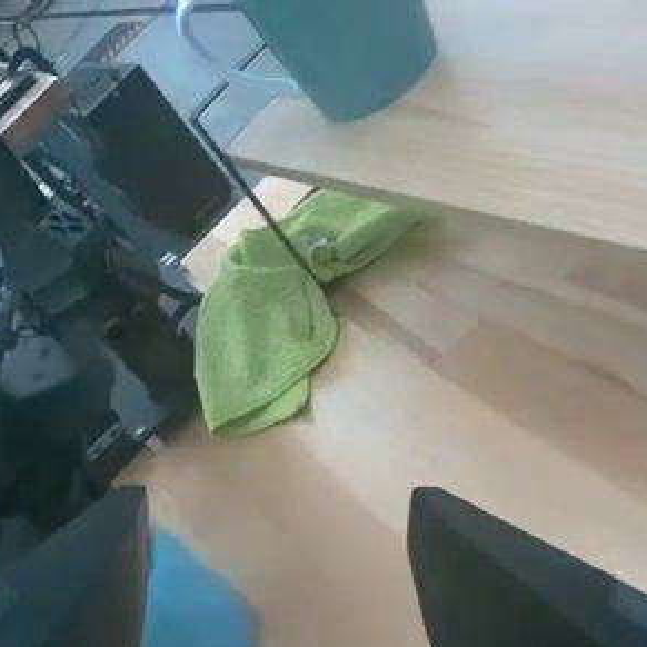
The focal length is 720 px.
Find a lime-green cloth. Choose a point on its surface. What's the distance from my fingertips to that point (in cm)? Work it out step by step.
Where the fingertips would meet: pixel (297, 520), depth ~ 10.9 cm
Lime-green cloth: pixel (265, 336), depth ~ 54.1 cm
Forward = object depth - fingertip depth = 54.1 - 10.9 = 43.2 cm
Right of the fingertips ~ 1.8 cm
Down from the fingertips ~ -6.4 cm
Total distance = sqrt(forward**2 + right**2 + down**2) = sqrt(43.2**2 + 1.8**2 + (-6.4)**2) = 43.7 cm
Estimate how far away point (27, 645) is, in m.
0.06
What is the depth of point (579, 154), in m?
0.29
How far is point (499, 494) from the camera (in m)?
0.39
